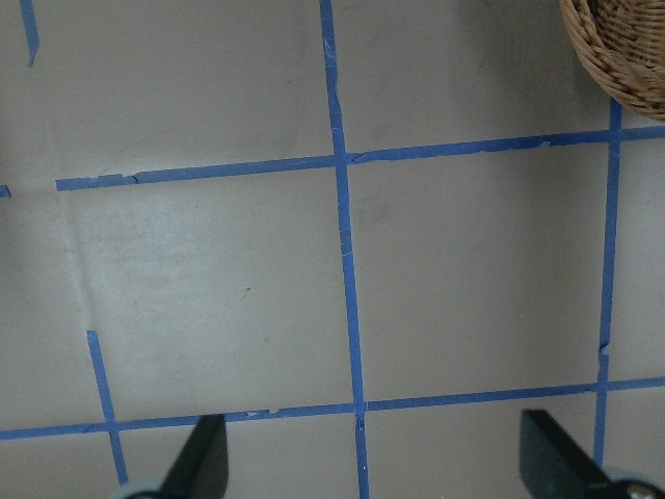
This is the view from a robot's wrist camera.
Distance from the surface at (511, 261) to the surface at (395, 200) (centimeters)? Approximately 12.1 cm
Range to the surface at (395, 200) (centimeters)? Approximately 42.3 cm
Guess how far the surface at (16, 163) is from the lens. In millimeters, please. Approximately 416 mm
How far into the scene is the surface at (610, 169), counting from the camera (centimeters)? Approximately 41.8 cm
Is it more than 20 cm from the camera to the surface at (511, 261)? Yes
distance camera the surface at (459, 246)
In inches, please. Approximately 17.1 in
